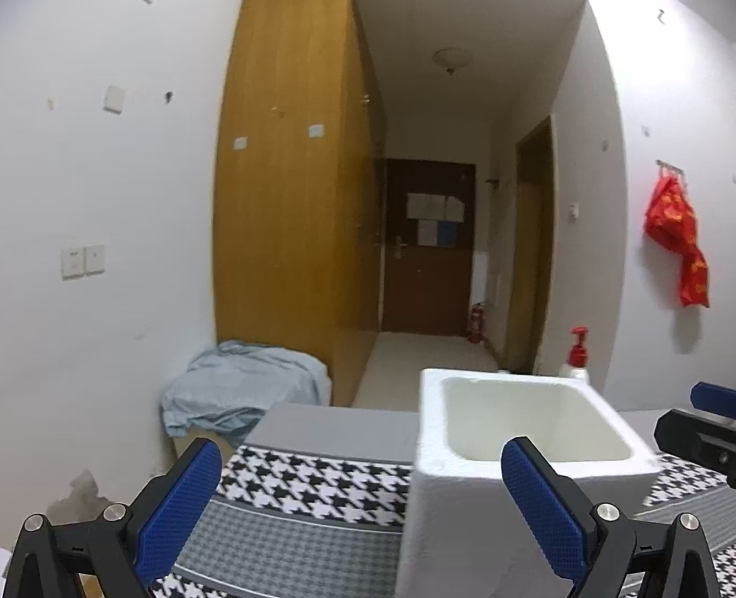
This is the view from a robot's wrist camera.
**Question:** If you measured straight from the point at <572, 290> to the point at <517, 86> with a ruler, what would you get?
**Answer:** 6.4 feet

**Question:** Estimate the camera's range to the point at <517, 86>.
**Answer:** 7.7 feet

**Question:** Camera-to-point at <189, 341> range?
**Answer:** 4.3 feet

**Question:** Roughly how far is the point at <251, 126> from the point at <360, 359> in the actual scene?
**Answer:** 5.5 feet

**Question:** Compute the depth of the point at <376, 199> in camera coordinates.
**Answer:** 9.8 feet

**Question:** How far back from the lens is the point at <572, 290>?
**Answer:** 5.5 feet

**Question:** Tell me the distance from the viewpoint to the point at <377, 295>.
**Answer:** 11.5 feet

